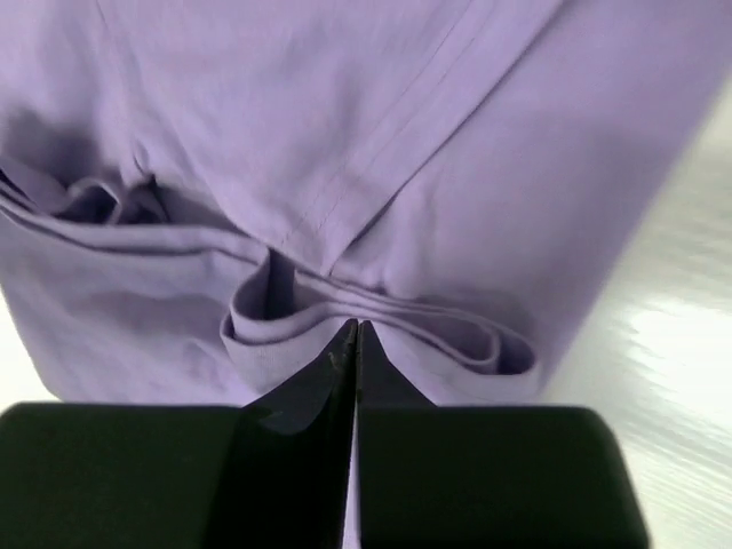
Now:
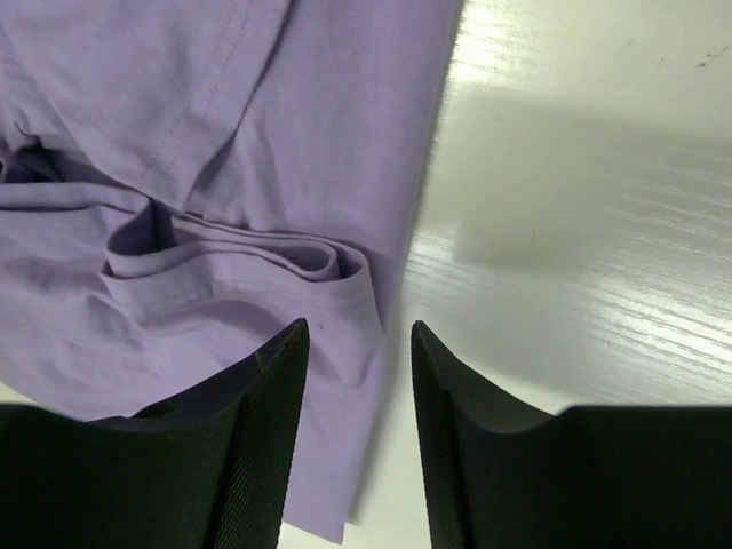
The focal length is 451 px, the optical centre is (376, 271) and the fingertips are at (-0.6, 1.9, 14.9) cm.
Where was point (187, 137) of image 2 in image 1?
[341, 198]
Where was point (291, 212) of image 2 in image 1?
[443, 282]
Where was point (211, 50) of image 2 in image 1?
[389, 105]
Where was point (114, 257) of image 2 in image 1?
[242, 320]
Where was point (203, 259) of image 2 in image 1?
[330, 322]
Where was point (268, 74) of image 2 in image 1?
[453, 139]
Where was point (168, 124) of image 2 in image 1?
[322, 180]
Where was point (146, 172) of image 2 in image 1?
[293, 233]
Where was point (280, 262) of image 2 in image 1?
[431, 340]
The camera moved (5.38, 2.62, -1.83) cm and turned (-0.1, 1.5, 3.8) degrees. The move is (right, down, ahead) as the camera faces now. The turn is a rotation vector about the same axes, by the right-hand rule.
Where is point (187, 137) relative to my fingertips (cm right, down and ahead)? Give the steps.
Same point in image 1: (341, 198)
Lens distortion: small
Without the rotation = (341, 198) rotated by (0.1, -1.5, -3.8) degrees = (324, 200)
Parallax in x = 324 − 187 = 137 px
Pixels from centre = 324 − 376 = -52 px
Depth = (focal length × move right − pixels from centre × move ahead) ÷ parallax = (451 × 5.38 − (-52) × (-1.83)) ÷ 137 = (2426.38 − 95.16) ÷ 137 = 2331.22 ÷ 137 = 17.0 cm
Right of the camera = (x − centre x) × depth ÷ focal length = (187 − 376) × 17.0 ÷ 451 = -7.1 cm
Down from the camera = (y − centre y) × depth ÷ focal length = (137 − 271) × 17.0 ÷ 451 = -5.1 cm
Offset = (right, down, depth) − fingertips = (-7.1, -5.1, 17.0) − (-0.6, 1.9, 14.9) = (-6.5, -7.0, 2.1) cm
Would closing now pinch that exact spot? no
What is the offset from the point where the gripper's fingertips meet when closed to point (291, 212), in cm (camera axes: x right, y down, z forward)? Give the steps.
Same point in image 1: (443, 282)
Lens distortion: small
Without the rotation = (443, 282) rotated by (0.1, -1.5, -3.8) degrees = (432, 277)
Parallax in x = 432 − 291 = 141 px
Pixels from centre = 432 − 376 = 56 px
Depth = (focal length × move right − pixels from centre × move ahead) ÷ parallax = (451 × 5.38 − 56 × (-1.83)) ÷ 141 = (2426.38 − (-102.48)) ÷ 141 = 2528.86 ÷ 141 = 17.9 cm
Right of the camera = (x − centre x) × depth ÷ focal length = (291 − 376) × 17.9 ÷ 451 = -3.4 cm
Down from the camera = (y − centre y) × depth ÷ focal length = (212 − 271) × 17.9 ÷ 451 = -2.3 cm
Offset = (right, down, depth) − fingertips = (-3.4, -2.3, 17.9) − (-0.6, 1.9, 14.9) = (-2.8, -4.2, 3.0) cm
Would closing now pinch that exact spot? no
